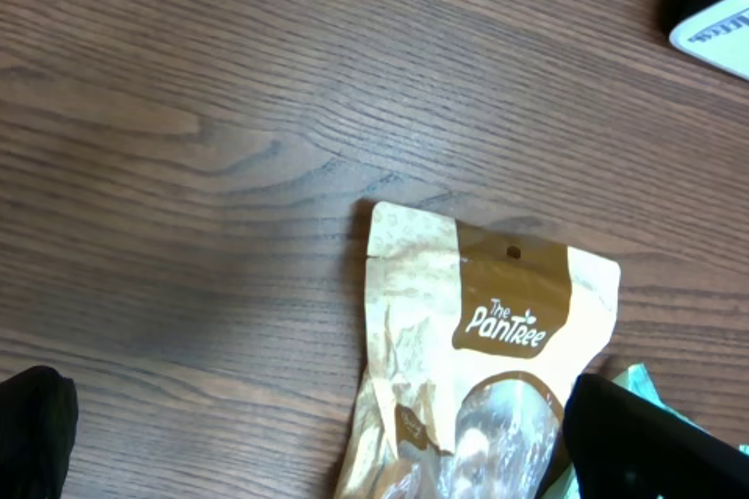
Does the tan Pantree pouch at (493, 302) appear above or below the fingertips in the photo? above
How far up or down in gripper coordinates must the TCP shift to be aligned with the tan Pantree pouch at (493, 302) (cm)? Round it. down: 7
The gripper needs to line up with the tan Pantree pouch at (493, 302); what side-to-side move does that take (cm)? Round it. right: 8
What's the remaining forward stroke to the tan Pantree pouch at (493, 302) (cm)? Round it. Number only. 12
